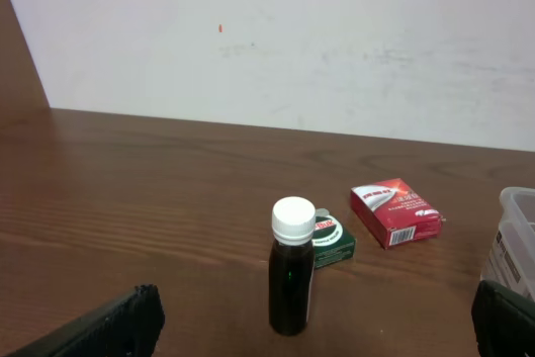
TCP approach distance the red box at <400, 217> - 0.229 metres
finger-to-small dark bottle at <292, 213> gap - 0.120 metres
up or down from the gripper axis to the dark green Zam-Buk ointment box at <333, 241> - down
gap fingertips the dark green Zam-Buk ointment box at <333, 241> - 0.231 metres
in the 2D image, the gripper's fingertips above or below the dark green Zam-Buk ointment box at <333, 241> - below
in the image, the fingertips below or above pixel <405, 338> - above
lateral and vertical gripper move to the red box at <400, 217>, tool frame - right: 0.098 metres and down: 0.117 metres
